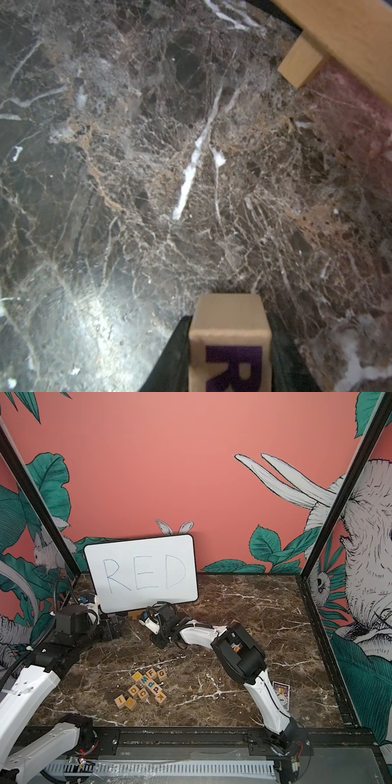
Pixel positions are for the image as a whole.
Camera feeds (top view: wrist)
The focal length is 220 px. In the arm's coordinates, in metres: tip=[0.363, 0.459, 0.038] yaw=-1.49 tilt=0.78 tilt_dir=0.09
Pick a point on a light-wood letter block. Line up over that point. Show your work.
Light-wood letter block: at (229, 343)
Where the gripper would land: (228, 326)
Error right in the picture ~ 0.001 m
Error up in the picture ~ -0.001 m
Picture right, in the arm's axes = (cos(yaw), sin(yaw)) = (cos(-1.49), sin(-1.49)) = (0.081, -0.997)
Picture up, in the arm's axes = (-sin(yaw), cos(yaw)) = (0.997, 0.081)
Move = error right * picture right + error up * picture up = 0.001 * (0.081, -0.997) + (-0.001) * (0.997, 0.081) = (-0.001, -0.001) m
Target = tip + move = (0.363, 0.459) + (-0.001, -0.001) = (0.362, 0.458) m
Length of the move = sqrt((-0.001)**2 + (-0.001)**2) = 0.001 m
Already lined up (within 0.02 m)? 0.001 < 0.02, so yes
